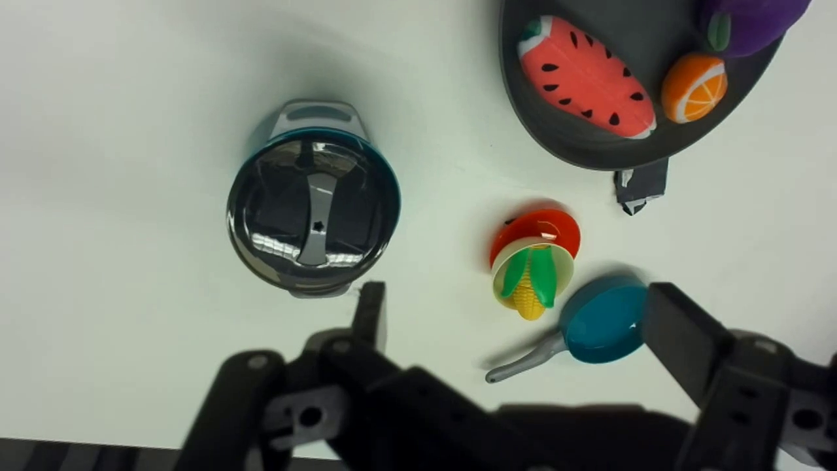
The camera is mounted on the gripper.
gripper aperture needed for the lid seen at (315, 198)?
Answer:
12.0 cm
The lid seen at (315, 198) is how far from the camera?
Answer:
31.8 cm
